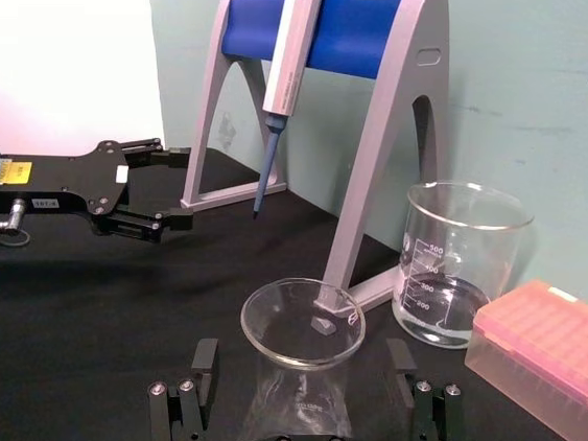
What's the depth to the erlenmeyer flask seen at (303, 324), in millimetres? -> 168
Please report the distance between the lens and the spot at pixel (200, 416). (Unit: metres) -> 0.126
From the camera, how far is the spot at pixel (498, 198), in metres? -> 0.346
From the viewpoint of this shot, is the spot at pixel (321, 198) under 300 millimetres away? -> No.
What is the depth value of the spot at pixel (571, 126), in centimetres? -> 31.4
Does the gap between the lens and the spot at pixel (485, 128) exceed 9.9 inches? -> Yes.
